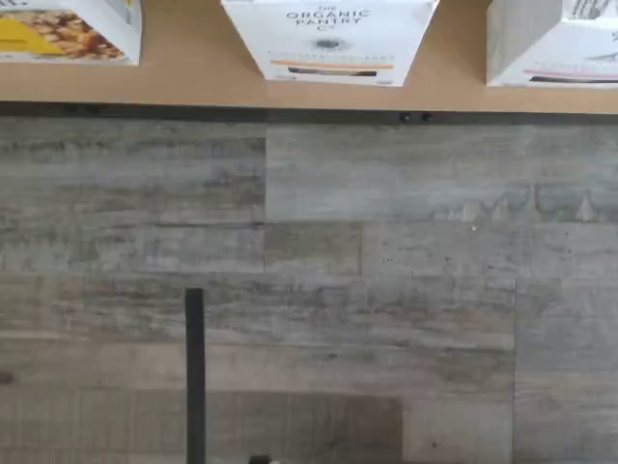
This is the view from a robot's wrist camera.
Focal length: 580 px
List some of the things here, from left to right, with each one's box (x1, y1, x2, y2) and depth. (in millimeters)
- white cardboard box: [0, 0, 142, 64]; 416 mm
- white cardboard box: [222, 0, 439, 86]; 383 mm
- white cardboard box: [488, 0, 618, 88]; 374 mm

